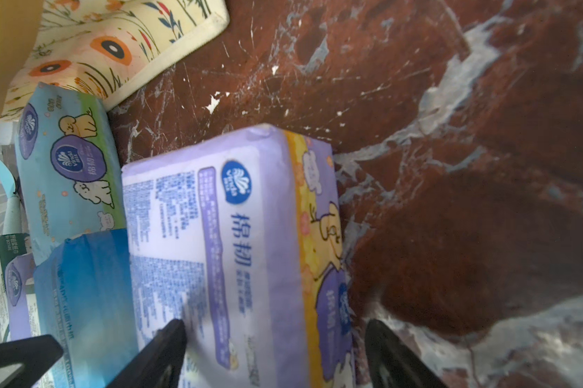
Query: Would a 5 centimeters advance of the TCP along its approach vector fall short of the light blue pack at (65, 173)? Answer yes or no.
Result: Yes
Query: Compute the x-y correction (end-effector frame, no approach) needed to point the gripper at the light blue pack at (65, 173). In centimetres, please.
Result: 17.2 to the left, 1.6 up
Query: Is the lilac pack at (236, 220) less than 8.6 centimeters from the gripper's fingertips? Answer yes or no.
Result: Yes
